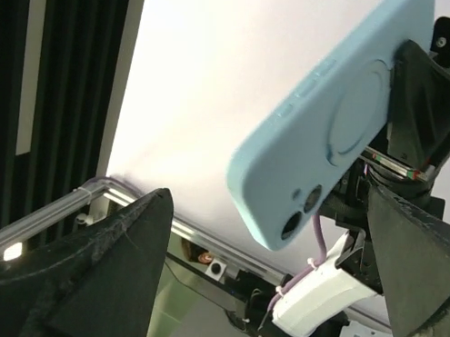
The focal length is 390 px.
Question: How long is a straight line from the fingertips to the light blue case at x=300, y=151?
A) 5.5 cm
B) 2.7 cm
Answer: B

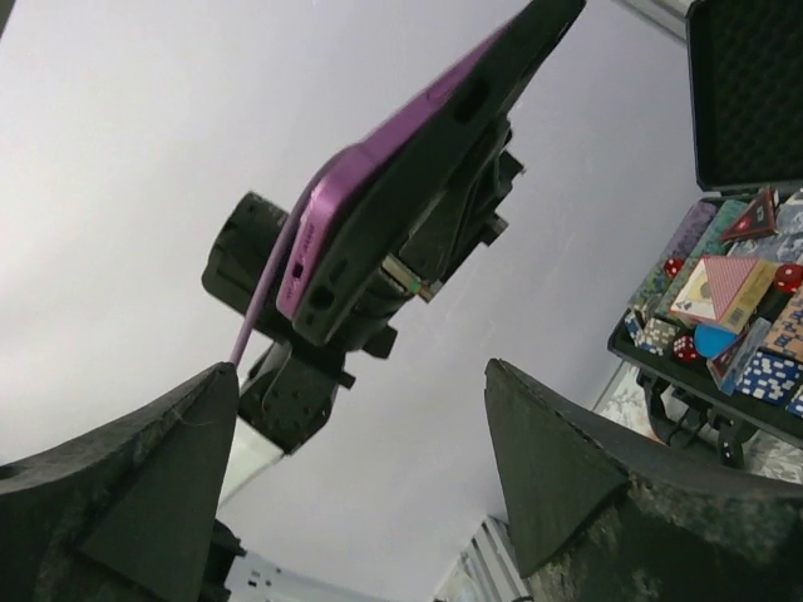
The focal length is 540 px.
Question: How long is a straight line from the fingertips to the purple phone?
A) 3.1 cm
B) 5.6 cm
Answer: B

